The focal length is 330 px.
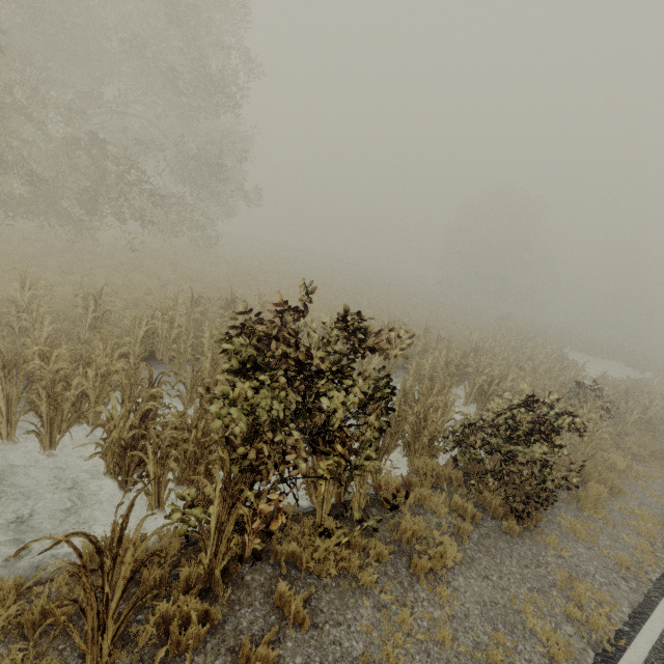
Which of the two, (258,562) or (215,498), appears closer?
(215,498)

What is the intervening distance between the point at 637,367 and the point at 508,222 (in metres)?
22.7

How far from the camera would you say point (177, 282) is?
1588 centimetres

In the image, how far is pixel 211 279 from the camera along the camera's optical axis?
19.5 metres

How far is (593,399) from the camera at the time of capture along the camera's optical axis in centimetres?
1193

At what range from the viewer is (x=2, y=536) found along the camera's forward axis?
173 inches

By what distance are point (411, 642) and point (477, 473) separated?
4.05 metres

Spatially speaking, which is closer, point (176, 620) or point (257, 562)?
point (176, 620)

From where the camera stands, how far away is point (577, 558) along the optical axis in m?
6.26

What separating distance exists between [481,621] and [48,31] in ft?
74.4

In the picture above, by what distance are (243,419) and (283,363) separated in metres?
1.11

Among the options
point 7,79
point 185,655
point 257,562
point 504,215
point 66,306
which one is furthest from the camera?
point 504,215

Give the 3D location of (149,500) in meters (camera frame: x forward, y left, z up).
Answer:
(4.89, 2.68, -2.48)

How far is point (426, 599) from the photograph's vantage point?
471 centimetres

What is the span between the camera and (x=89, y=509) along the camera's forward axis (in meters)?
5.06

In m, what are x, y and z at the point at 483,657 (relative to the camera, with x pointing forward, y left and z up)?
(4.18, -1.92, -4.10)

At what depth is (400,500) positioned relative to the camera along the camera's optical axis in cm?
655

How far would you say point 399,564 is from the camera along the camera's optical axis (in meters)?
5.11

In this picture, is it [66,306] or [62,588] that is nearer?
[62,588]

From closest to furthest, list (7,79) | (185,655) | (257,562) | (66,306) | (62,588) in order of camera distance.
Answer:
1. (185,655)
2. (62,588)
3. (257,562)
4. (66,306)
5. (7,79)
